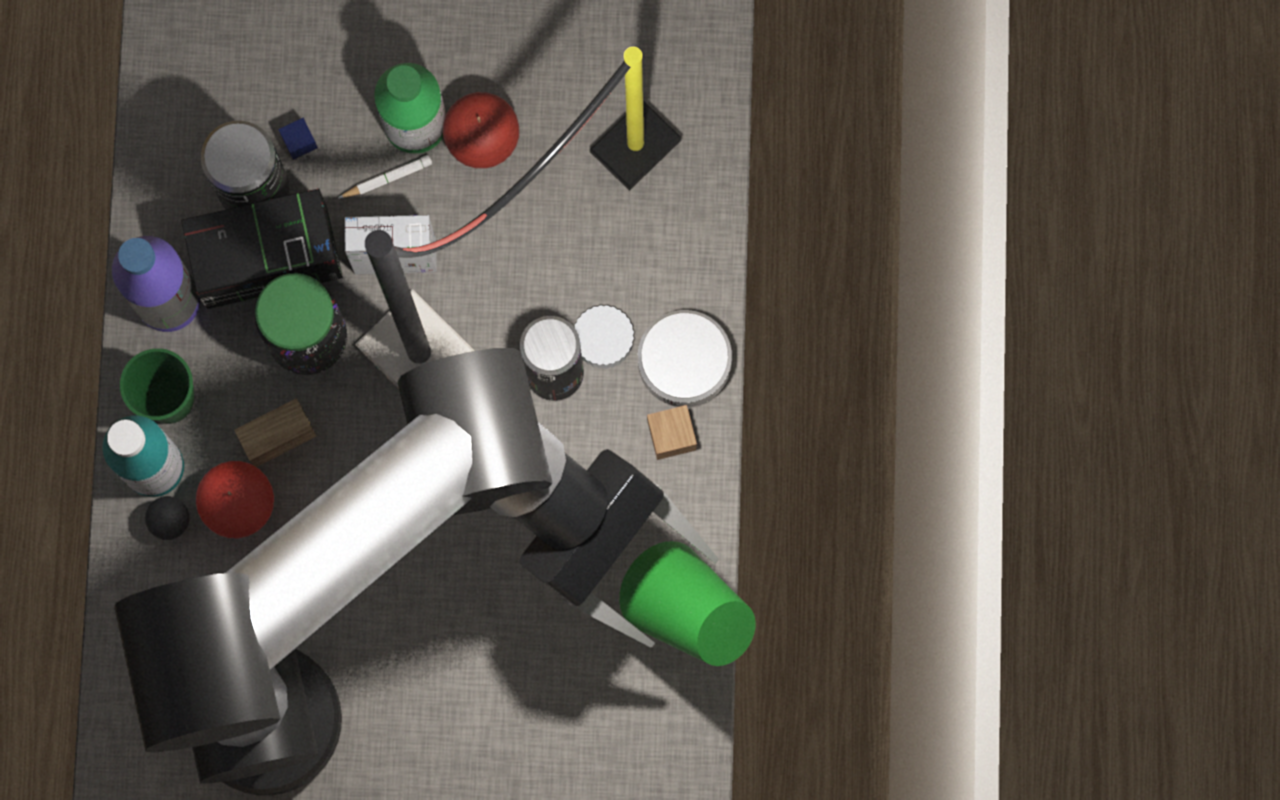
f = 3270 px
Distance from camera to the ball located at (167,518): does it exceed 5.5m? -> No.
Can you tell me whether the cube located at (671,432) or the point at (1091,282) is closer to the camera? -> It looks like the cube located at (671,432) is nearer.
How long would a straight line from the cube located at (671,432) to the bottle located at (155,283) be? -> My estimate is 0.48m.
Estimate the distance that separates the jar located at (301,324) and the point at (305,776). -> 0.40m or so.
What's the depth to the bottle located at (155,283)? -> Estimated at 2.85m.
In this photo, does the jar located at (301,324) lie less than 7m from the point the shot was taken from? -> Yes.
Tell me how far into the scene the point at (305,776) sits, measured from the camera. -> Its depth is about 2.89m.
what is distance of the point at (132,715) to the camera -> Roughly 2.93m.
